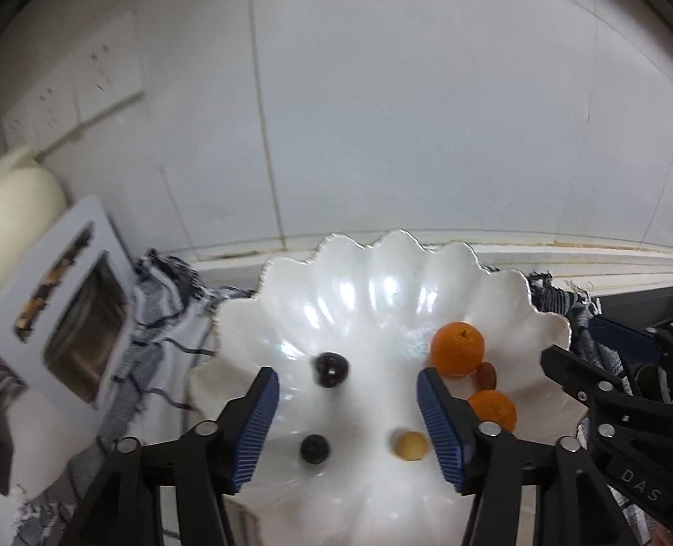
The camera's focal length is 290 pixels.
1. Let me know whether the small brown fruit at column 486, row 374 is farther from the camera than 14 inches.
no
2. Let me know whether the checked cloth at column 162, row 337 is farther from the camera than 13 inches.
no
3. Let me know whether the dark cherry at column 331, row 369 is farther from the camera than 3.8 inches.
yes
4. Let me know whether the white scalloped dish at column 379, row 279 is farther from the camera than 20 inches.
no
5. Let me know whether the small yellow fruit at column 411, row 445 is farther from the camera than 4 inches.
yes
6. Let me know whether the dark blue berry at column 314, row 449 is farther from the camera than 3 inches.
yes
